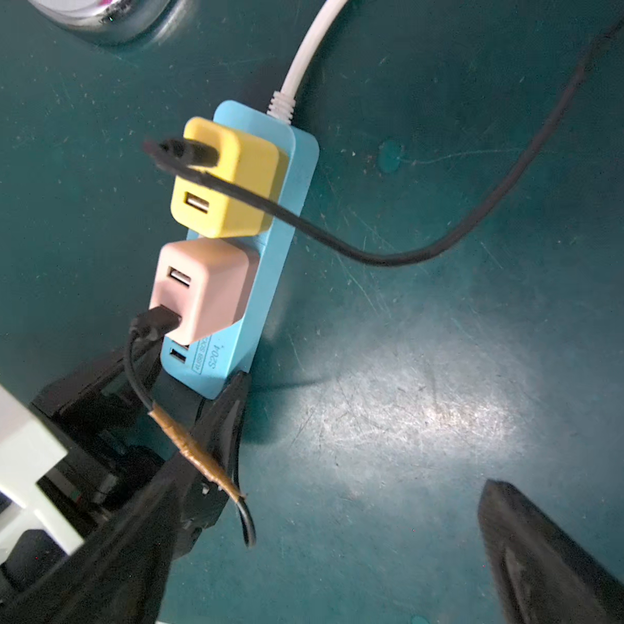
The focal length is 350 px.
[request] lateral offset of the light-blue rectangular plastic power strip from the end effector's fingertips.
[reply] 60 mm left
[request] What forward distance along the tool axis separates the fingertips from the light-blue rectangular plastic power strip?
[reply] approximately 119 mm
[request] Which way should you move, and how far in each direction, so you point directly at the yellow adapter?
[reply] 29 mm left; 72 mm up
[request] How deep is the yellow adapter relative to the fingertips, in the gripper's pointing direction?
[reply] approximately 99 mm
